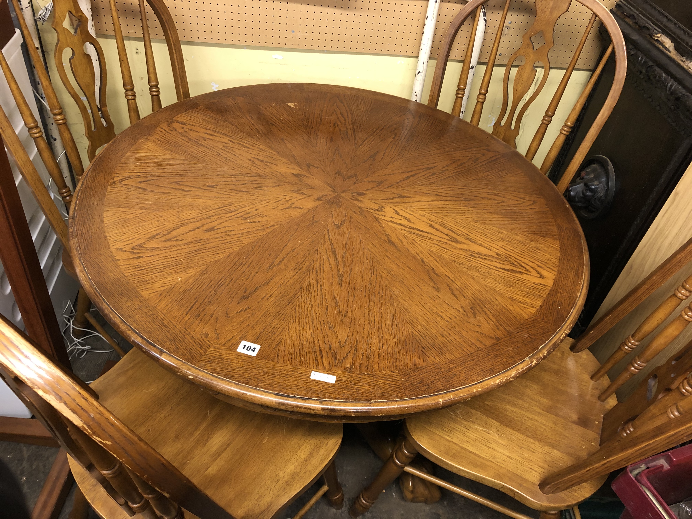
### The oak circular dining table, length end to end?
974mm

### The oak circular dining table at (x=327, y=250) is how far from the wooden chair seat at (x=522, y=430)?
522mm

